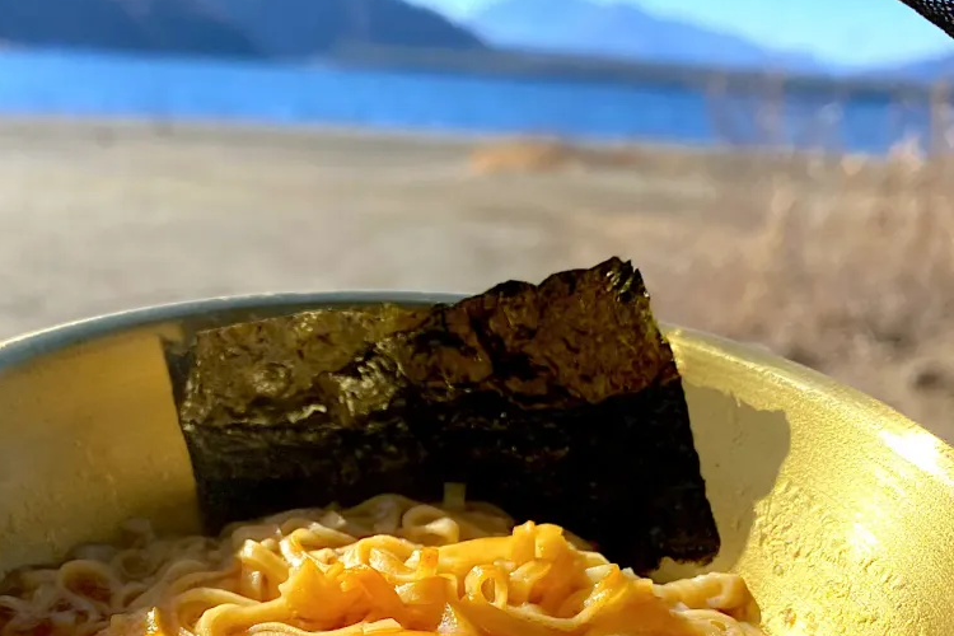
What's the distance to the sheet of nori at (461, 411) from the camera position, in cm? 30.4 centimeters
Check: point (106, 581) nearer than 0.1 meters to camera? no
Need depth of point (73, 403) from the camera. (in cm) 28.3 centimeters
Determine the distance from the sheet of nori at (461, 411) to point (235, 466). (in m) 0.038 meters
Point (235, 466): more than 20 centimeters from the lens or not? yes
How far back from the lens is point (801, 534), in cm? 27.5 centimeters
